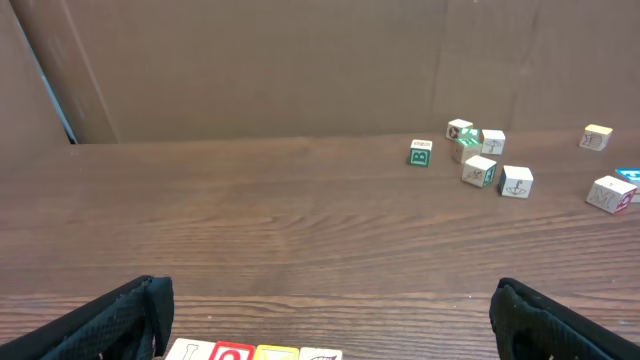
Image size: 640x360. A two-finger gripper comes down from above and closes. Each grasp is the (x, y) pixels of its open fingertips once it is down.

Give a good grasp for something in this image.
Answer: [[458, 170], [489, 188]]

